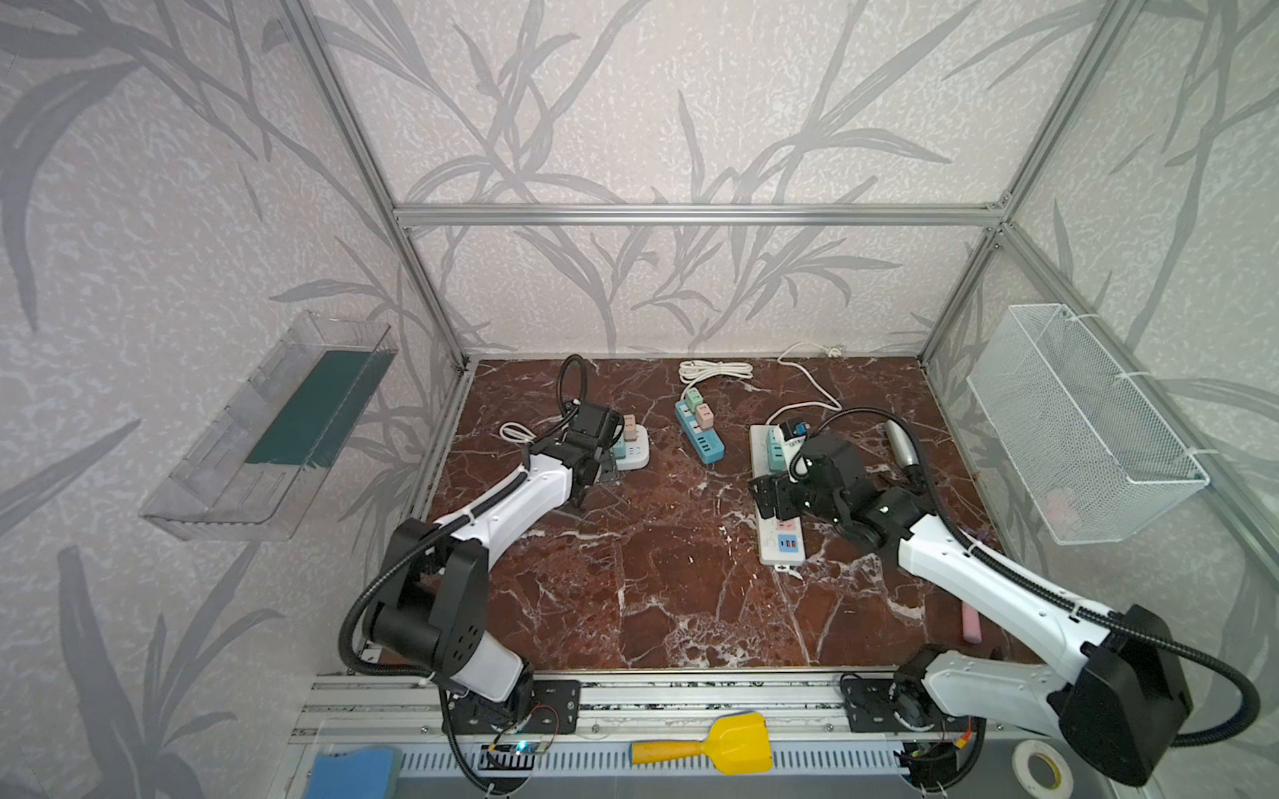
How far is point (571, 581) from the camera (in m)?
0.888
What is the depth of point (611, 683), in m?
0.792
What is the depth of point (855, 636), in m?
0.833
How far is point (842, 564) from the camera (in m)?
0.906
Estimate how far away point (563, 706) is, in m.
0.753
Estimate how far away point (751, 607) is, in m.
0.861
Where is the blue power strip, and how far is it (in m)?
(705, 444), 1.048 m
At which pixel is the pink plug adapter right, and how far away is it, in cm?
(705, 415), 103.8 cm
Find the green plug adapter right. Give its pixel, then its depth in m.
(694, 399), 1.070 m
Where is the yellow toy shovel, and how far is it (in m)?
(737, 742), 0.716 m
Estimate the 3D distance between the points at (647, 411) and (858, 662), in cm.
64.0
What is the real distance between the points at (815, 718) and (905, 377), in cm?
79.7
